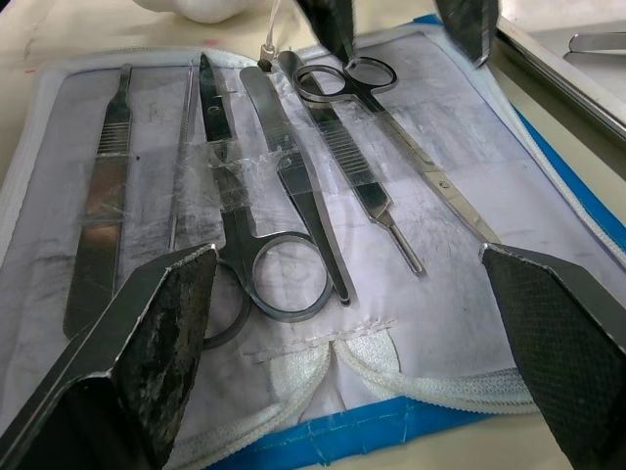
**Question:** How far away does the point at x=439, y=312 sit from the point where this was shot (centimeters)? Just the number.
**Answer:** 9.4

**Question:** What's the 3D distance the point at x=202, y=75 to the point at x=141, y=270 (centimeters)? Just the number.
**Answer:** 11.7

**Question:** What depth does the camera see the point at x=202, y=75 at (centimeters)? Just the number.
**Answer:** 16.5

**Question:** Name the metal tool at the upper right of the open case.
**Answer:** a pair of scissors

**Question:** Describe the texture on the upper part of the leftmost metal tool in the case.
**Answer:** horizontal ridges

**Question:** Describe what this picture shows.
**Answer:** Dark gripper jaws are positioned around an open white and blue zippered case holding a set of metal dissection-style instruments, including scissors and tweezers.

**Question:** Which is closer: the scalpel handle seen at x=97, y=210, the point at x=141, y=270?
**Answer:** point at x=141, y=270

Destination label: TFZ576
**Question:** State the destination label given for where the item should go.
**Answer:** The destination label is TFZ576.

